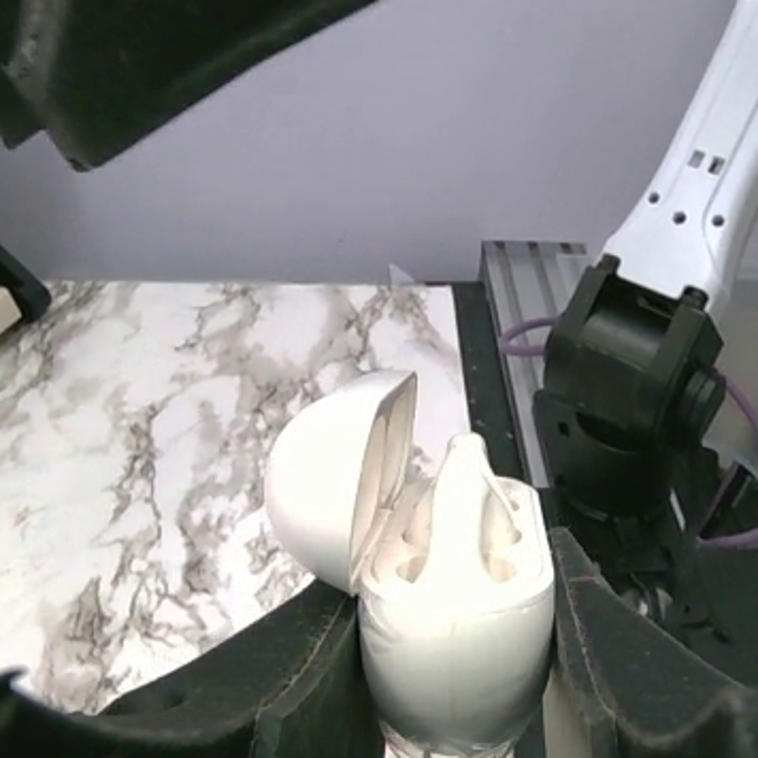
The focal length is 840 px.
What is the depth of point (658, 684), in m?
0.08
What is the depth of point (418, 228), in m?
0.70
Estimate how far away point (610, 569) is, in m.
0.46
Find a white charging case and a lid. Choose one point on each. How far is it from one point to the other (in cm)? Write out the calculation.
White charging case: pixel (443, 556), depth ≈ 9.7 cm
Lid: pixel (339, 456), depth ≈ 9.5 cm
Difference in the image plane ≈ 1.6 cm
Depth difference = 9.7 - 9.5 = 0.2 cm
Straight-line distance = sqrt(difference in the image plane^2 + depth difference^2) = sqrt(1.6^2 + 0.2^2) = 1.6 cm
